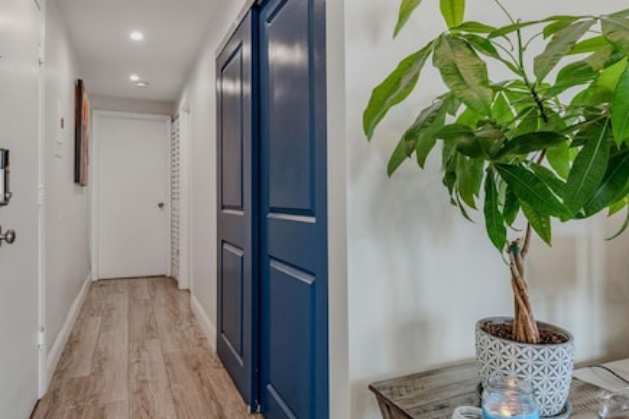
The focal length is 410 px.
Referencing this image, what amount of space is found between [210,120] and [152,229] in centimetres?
291

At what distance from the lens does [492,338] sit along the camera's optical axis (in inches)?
40.2

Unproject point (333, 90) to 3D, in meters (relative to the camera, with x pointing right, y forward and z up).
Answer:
(0.05, 1.24, 0.37)

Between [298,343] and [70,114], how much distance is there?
2727mm

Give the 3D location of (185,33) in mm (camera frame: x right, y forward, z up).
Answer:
(-1039, 3139, 1410)

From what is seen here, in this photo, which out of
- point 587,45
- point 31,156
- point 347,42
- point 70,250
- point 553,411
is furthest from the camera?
point 70,250

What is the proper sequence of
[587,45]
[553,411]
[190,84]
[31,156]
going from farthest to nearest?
[190,84], [31,156], [553,411], [587,45]

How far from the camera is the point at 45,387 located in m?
2.11

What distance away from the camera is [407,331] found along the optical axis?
128 cm

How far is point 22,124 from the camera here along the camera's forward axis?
5.58ft

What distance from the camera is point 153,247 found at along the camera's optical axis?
530 cm

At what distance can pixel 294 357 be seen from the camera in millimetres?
1625

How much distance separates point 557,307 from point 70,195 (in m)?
3.28

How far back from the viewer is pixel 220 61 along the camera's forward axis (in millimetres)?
2548

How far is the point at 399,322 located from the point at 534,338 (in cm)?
36

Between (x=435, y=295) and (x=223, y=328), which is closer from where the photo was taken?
(x=435, y=295)

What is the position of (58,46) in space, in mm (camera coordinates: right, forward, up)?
(-1782, 2643, 1130)

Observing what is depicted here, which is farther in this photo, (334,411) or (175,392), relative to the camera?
(175,392)

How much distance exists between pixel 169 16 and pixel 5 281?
2.16 m

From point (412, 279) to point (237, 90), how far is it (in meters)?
1.45

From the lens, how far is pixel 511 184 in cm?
87

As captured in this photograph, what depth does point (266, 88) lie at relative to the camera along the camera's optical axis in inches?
73.4

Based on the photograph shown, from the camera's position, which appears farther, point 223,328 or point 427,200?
point 223,328
